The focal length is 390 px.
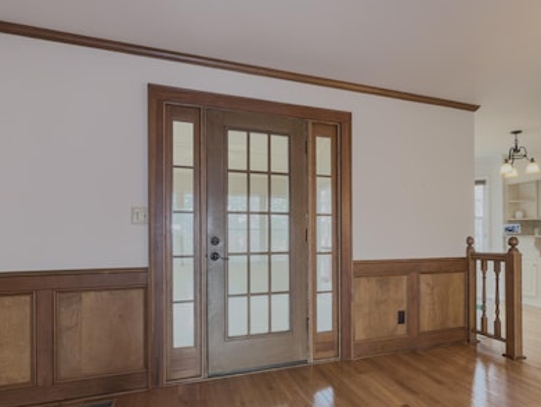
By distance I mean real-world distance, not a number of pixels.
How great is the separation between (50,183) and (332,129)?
2.19 meters

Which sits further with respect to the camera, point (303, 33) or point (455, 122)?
point (455, 122)

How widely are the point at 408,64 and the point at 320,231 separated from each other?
1546 millimetres

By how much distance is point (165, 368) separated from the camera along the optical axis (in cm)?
290

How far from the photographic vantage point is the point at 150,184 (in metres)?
2.94

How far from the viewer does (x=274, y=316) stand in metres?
3.20

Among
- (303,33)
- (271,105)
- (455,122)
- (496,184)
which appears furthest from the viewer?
(496,184)

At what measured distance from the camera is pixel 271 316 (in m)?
3.19

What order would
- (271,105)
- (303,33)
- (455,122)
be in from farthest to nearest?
(455,122) > (271,105) > (303,33)

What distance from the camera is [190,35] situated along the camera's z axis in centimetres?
279

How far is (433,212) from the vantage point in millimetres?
3723

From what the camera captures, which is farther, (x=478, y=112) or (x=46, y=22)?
(x=478, y=112)

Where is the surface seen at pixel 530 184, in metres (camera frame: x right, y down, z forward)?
(4.61, -0.33, 6.38)

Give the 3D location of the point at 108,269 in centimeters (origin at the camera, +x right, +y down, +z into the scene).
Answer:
(-110, 47, 283)

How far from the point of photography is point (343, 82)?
11.4 feet

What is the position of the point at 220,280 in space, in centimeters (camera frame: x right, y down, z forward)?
(-37, 61, 307)

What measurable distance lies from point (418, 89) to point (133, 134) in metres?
2.49

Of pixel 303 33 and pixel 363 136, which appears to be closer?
pixel 303 33

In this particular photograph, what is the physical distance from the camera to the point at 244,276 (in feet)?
10.3

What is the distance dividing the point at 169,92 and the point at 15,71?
0.92m

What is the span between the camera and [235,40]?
2831 millimetres

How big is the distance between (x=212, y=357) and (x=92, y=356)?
0.82m

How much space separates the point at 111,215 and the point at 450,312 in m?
3.18
